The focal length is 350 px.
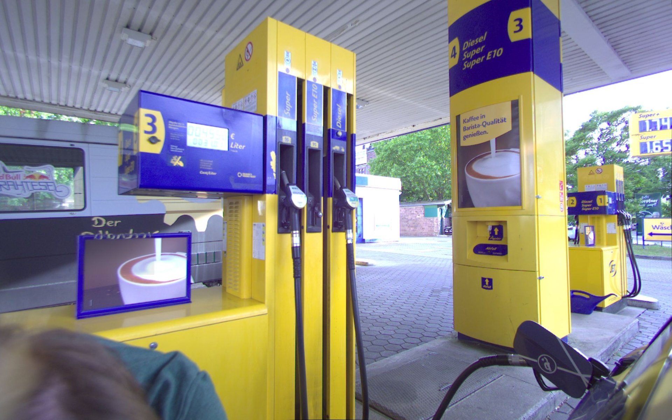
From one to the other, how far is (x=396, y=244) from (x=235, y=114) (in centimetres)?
2094

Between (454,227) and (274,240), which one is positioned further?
(274,240)

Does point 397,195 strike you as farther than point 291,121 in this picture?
Yes

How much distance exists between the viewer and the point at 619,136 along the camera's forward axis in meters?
25.0

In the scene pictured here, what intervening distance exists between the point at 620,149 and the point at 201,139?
32136 millimetres

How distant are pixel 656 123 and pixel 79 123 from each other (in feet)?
72.4

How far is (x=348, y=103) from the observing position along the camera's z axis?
2.07 m

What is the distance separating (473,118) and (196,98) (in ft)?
10.3

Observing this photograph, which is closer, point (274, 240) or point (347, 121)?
point (347, 121)

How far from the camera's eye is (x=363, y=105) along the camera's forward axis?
191 cm

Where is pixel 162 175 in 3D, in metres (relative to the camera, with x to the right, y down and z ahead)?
(-0.65, -0.11, 1.33)

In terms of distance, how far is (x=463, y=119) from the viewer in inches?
146

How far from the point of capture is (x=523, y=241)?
3251 mm

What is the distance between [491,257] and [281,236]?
1140 cm

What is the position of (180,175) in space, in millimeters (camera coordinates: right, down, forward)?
(-594, -114, 1368)

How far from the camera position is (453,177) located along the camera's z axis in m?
3.82

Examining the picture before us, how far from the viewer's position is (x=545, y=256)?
15.9m

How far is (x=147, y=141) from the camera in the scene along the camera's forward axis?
1.31 metres

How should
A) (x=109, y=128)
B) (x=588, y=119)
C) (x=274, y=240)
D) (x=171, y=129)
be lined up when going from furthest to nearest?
1. (x=588, y=119)
2. (x=274, y=240)
3. (x=109, y=128)
4. (x=171, y=129)

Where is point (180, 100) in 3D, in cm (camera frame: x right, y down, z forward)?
(-53, -36, 122)

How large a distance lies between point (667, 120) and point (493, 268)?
1309cm

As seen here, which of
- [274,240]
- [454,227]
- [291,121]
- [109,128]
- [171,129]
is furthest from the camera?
[274,240]

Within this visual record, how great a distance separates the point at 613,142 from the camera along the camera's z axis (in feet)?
81.9
